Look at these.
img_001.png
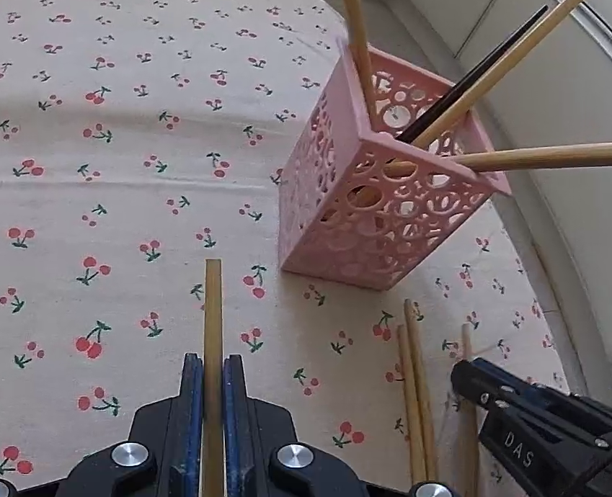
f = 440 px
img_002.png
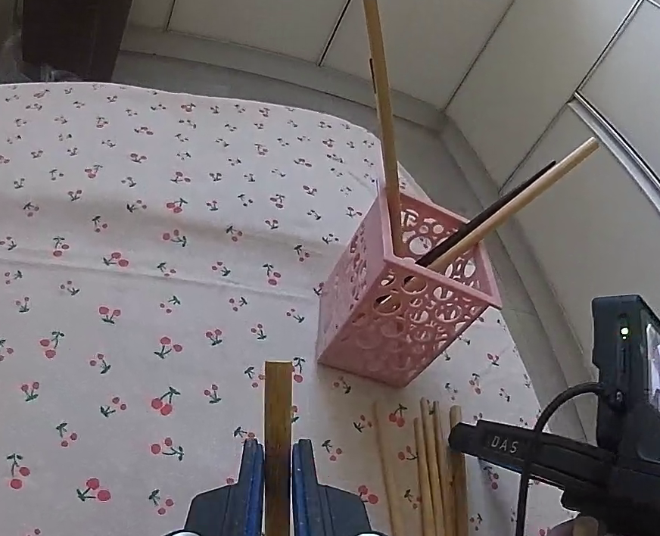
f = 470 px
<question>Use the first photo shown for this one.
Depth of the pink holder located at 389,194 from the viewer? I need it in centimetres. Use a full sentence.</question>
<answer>The pink holder located at 389,194 lies at roughly 18.3 cm from the camera.</answer>
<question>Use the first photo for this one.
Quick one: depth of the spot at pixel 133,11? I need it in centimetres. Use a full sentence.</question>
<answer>The z-distance from the camera to the spot at pixel 133,11 is 30.7 cm.</answer>
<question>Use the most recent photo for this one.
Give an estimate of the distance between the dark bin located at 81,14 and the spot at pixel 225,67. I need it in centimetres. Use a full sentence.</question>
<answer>The 3D distance between the dark bin located at 81,14 and the spot at pixel 225,67 comes to 49.3 cm.</answer>
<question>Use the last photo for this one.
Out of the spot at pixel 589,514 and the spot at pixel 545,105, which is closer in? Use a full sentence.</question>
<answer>Of the spot at pixel 545,105 and the spot at pixel 589,514, the one nearer the lens is the spot at pixel 589,514.</answer>
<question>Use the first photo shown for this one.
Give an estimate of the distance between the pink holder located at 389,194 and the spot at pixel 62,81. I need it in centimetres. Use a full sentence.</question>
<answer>As the crow flies, the pink holder located at 389,194 to the spot at pixel 62,81 is 21.3 cm.</answer>
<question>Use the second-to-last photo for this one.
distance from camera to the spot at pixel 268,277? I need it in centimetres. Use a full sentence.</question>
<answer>The image puts the spot at pixel 268,277 at a depth of 23.2 cm.</answer>
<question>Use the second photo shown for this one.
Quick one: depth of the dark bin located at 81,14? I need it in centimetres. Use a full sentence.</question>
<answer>As far as I can tell, the dark bin located at 81,14 is 68.2 cm from the camera.</answer>
